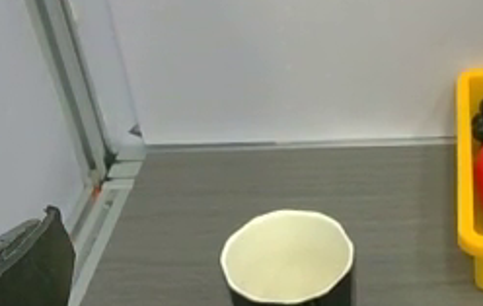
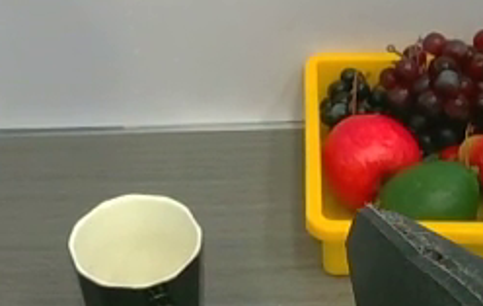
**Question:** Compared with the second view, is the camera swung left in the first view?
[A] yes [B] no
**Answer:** [A]

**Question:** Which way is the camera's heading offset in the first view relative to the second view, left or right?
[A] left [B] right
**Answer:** [A]

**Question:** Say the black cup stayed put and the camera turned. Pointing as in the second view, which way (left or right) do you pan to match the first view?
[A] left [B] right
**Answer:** [A]

